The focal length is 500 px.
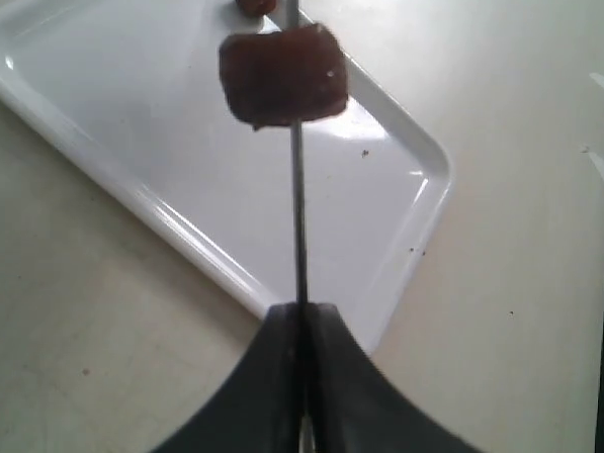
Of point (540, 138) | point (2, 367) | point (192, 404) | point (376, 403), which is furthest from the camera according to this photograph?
point (540, 138)

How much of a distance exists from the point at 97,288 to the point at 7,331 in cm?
3.8

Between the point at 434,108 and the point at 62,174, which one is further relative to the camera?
the point at 434,108

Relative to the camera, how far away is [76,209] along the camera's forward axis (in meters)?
0.237

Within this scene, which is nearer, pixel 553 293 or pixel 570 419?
pixel 570 419

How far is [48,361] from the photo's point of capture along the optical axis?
21.1 centimetres

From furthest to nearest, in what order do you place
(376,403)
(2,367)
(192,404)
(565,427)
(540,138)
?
(540,138)
(565,427)
(192,404)
(2,367)
(376,403)

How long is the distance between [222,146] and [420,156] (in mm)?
151

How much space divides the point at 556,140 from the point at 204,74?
32.2cm

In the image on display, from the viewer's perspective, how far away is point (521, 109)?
43.9 cm

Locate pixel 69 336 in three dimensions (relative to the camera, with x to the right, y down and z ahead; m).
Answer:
(-0.101, 0.047, 0.218)

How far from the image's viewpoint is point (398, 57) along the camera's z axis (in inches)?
15.28

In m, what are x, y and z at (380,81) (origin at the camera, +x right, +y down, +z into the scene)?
(0.059, -0.108, 0.370)

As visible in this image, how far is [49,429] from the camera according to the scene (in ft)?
0.666

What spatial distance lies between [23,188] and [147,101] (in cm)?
8.0

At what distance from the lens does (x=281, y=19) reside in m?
0.341

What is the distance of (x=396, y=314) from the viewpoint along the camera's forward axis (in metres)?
0.301

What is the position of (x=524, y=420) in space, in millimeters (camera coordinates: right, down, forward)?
(138, 120, 319)

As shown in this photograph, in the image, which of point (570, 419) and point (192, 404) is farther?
point (570, 419)

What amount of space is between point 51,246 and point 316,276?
136 mm

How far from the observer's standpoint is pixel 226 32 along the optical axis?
316 millimetres

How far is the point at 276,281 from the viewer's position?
27.0 cm

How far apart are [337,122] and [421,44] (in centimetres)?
13.1
